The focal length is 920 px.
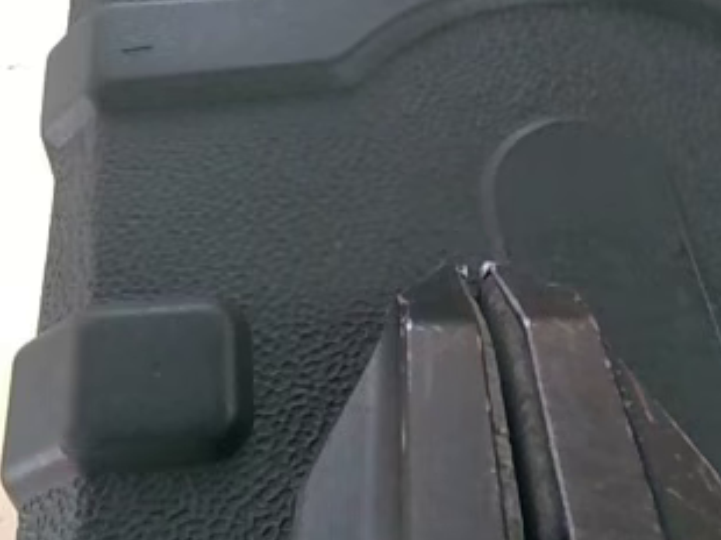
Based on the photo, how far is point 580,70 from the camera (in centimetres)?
11.6

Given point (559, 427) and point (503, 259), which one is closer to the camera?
point (559, 427)

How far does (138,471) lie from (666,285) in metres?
0.059

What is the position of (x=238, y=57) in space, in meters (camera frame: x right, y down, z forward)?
(-0.015, -0.027, 0.115)

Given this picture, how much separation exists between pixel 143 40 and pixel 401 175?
3.7 centimetres

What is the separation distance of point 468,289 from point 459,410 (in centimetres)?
2.2

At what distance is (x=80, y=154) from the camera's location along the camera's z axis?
11.1 centimetres

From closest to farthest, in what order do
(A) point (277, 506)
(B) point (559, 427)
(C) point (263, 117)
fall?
(B) point (559, 427) → (A) point (277, 506) → (C) point (263, 117)

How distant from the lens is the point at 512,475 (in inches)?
2.48

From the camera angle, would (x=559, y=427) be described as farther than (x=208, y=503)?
No

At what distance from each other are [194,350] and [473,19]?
57 mm

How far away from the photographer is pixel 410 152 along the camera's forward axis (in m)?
0.110

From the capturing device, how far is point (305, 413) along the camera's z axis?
9.5 centimetres

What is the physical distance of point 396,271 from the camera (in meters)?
0.102

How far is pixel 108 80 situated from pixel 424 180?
0.040 meters

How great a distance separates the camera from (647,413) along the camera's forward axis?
0.226 feet

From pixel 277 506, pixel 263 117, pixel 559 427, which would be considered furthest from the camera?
pixel 263 117

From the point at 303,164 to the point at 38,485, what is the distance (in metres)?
0.046

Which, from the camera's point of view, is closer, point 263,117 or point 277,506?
point 277,506

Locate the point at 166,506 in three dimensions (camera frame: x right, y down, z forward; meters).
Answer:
(-0.019, 0.023, 0.091)

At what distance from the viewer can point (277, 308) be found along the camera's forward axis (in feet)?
0.335

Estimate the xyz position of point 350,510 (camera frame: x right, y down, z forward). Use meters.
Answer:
(-0.001, 0.016, 0.062)

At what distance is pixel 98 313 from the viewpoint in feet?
0.315
